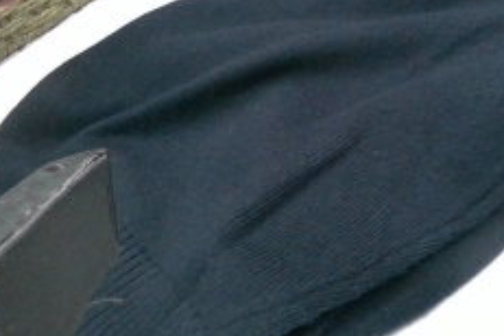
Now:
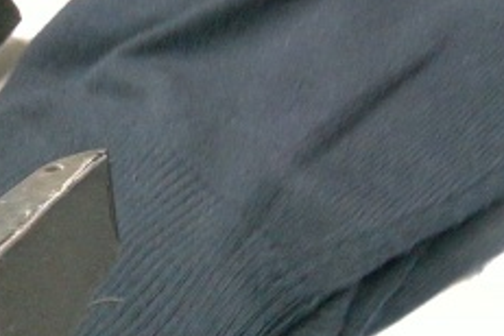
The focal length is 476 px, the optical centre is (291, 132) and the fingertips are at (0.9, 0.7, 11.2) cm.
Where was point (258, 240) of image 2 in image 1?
[183, 310]
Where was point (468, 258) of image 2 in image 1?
[368, 331]
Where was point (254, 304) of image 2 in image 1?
out of view
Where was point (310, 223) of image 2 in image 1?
[228, 296]
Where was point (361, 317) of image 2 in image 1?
out of view
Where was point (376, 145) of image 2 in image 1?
[292, 227]
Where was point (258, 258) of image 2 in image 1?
[181, 327]
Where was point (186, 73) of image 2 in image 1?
[143, 154]
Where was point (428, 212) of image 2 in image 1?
[332, 288]
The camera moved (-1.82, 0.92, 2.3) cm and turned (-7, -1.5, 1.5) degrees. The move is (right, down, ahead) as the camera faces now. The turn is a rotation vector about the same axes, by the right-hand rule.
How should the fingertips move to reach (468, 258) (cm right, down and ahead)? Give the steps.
Same point in image 1: (368, 331)
Lens distortion: small
Without the rotation = (368, 331) rotated by (7, 1.5, -1.5) degrees = (382, 264)
Disparity in x = 382 - 468 = -86 px
Pixels from centre = 382 - 291 = 91 px
Depth = (focal length * move right - pixels from centre * move ahead) / disparity = (476 * (-1.82) - 91 * 2.3) / (-86) = (-866.32 - 209.3) / (-86) = -1075.62 / (-86) = 12.5 cm
Right of the camera = (x - centre x) * depth / focal length = (468 - 291) * 12.5 / 476 = 4.6 cm
Down from the camera = (y - centre y) * depth / focal length = (258 - 132) * 12.5 / 476 = 3.3 cm
From the fingertips = (right, down, depth) - fingertips = (4.6, 3.3, 12.5) - (0.9, 0.7, 11.2) = (3.7, 2.6, 1.3) cm
Between the fingers? no
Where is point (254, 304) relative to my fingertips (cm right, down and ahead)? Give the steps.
Same point in image 1: out of view, so can't triangulate
Depth by eye ≈ 13.3 cm
Right of the camera = (x - centre x) * depth / focal length = (254 - 291) * 13.3 / 476 = -1.0 cm
Down from the camera = (y - centre y) * depth / focal length = (304 - 132) * 13.3 / 476 = 4.8 cm
From the fingertips = (right, down, depth) - fingertips = (-1.0, 4.8, 13.3) - (0.9, 0.7, 11.2) = (-1.9, 4.1, 2.1) cm
Between the fingers? no
